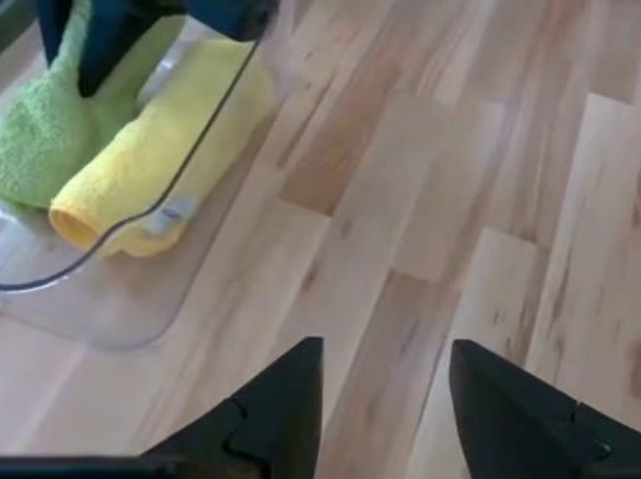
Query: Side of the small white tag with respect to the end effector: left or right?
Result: left
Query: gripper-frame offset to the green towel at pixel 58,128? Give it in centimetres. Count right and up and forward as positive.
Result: -16.9, 4.2, 17.8
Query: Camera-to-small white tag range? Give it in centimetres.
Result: 25.4
